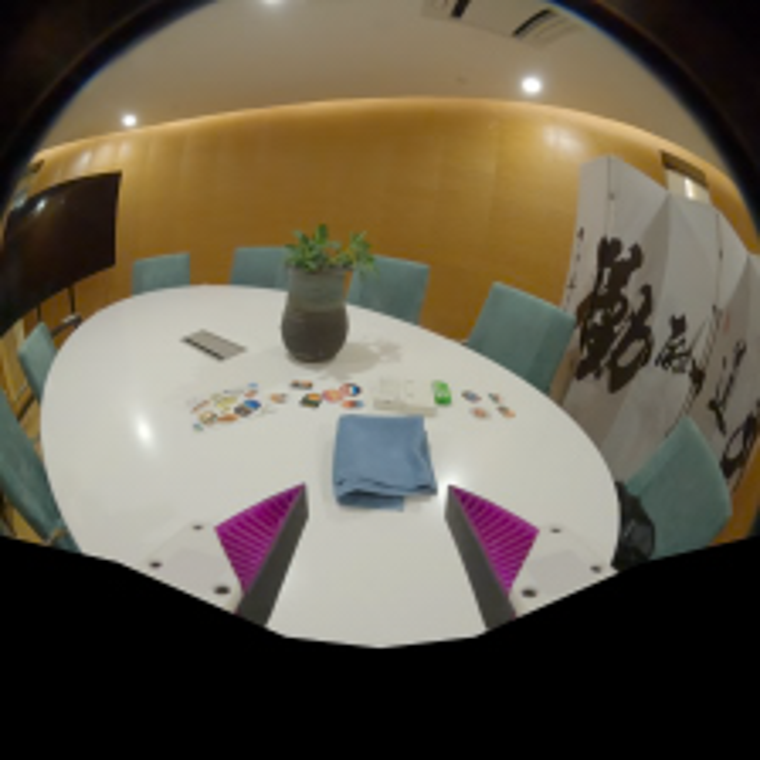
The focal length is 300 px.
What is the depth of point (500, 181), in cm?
203.5
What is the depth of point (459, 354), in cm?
106.9
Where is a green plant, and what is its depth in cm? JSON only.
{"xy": [313, 252], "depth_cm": 69.5}
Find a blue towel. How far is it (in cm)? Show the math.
Position in the image: (378, 459)
Edge pixels: (334, 461), (429, 461)
Apparent size = 429 - 334 = 95 px
Physical size ≈ 17.0 cm
Distance = focal length · physical size / apparent size = 300 · 17.0 / 95 = 53.7 cm
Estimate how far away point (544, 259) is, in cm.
211.3
